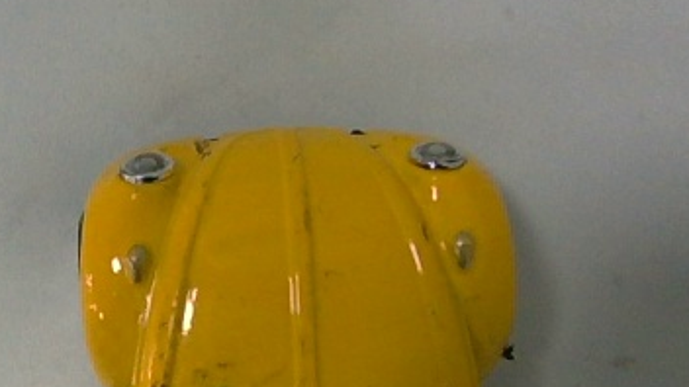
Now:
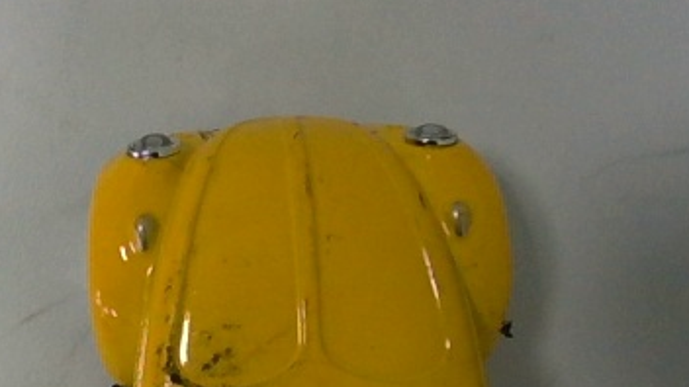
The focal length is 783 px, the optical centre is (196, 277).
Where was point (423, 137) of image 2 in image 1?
moved
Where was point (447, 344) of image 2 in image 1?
moved
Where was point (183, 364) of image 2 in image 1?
moved
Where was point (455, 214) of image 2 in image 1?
moved
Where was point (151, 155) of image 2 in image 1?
moved
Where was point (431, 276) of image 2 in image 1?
moved
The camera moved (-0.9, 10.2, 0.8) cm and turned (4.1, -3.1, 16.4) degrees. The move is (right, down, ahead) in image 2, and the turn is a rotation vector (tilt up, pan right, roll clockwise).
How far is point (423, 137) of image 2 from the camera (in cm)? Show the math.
Match in image 1: it moved, so can't triangulate
Depth by eye ≈ 9.0 cm
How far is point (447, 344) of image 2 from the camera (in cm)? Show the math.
Match in image 1: it moved, so can't triangulate
Depth by eye ≈ 7.9 cm
